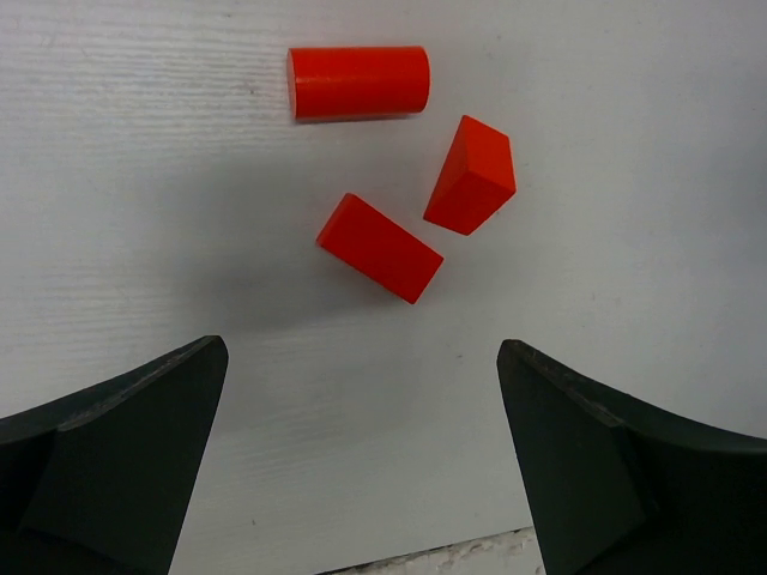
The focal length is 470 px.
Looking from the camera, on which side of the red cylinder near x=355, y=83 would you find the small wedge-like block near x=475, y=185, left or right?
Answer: right
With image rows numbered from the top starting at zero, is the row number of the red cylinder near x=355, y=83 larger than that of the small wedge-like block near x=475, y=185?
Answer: no
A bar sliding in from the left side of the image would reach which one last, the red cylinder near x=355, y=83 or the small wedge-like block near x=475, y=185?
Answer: the small wedge-like block
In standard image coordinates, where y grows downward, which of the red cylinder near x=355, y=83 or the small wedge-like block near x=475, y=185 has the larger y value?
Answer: the small wedge-like block
